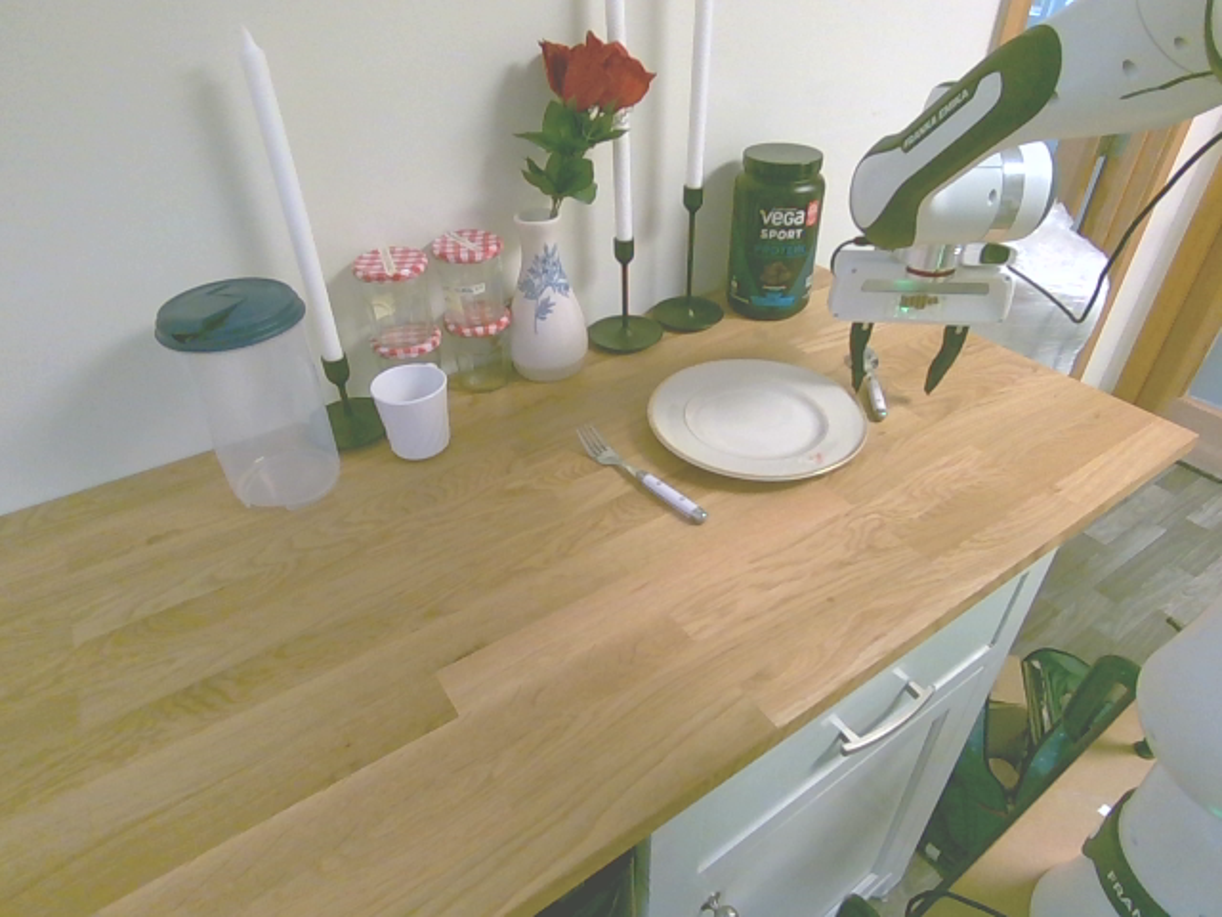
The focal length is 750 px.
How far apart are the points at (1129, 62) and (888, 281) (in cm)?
38.1
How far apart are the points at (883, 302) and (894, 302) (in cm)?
1.3
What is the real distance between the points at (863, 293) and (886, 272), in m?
0.03
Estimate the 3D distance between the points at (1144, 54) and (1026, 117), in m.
0.07
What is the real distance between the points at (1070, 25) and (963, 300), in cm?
38.2
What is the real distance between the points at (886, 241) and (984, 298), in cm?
22.5
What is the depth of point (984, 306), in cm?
83.7
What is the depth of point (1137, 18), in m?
0.44
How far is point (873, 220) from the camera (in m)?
0.67
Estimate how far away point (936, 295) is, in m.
0.83
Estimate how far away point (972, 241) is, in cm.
69.2
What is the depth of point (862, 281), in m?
0.84
